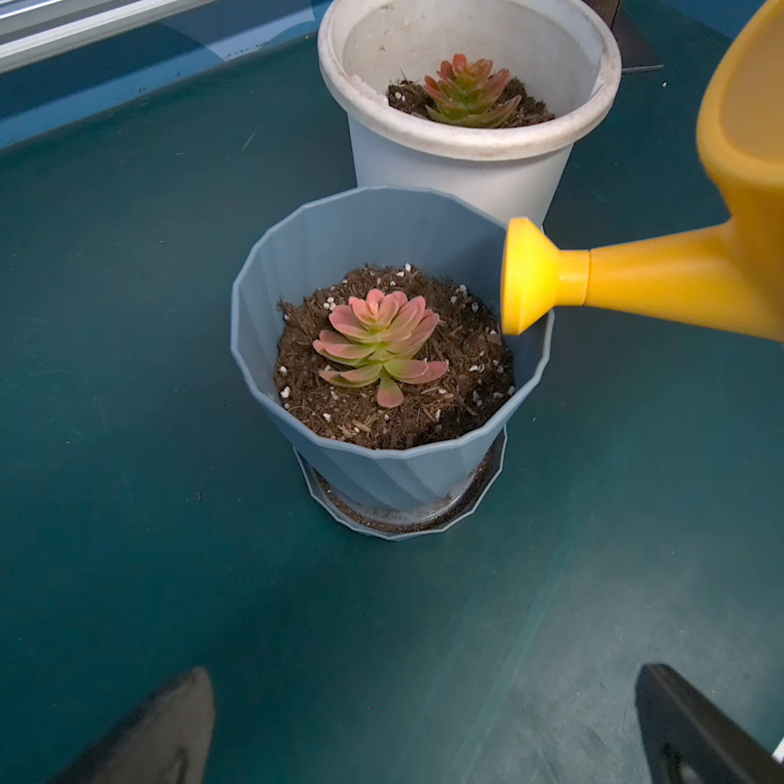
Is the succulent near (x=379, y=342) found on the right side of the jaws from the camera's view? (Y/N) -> N
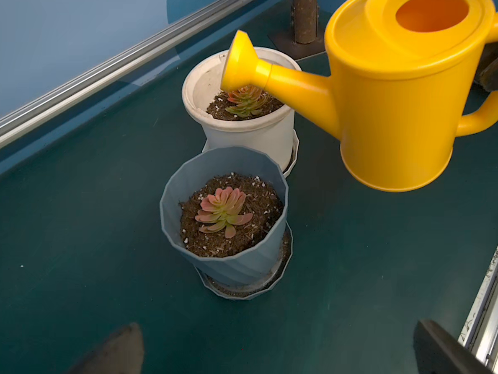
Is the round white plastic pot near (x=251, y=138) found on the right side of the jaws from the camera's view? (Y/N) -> N
